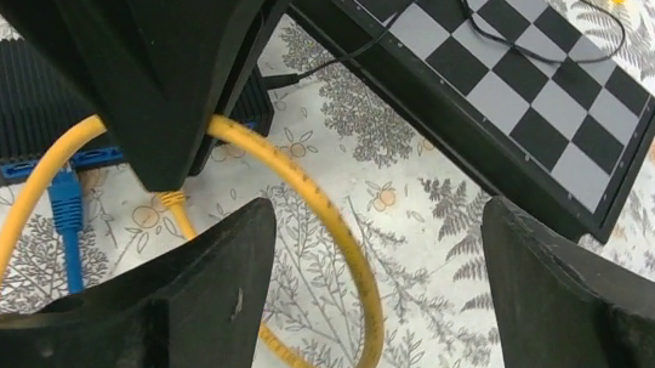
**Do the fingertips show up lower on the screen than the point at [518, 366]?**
No.

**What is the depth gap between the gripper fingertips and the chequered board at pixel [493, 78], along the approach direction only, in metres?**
Roughly 0.18 metres.

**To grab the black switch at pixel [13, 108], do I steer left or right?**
Left.

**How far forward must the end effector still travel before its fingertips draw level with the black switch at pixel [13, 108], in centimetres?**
Roughly 8 centimetres.

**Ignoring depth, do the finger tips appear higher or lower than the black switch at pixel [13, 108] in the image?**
Lower.

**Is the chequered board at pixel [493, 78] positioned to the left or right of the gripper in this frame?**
Right.

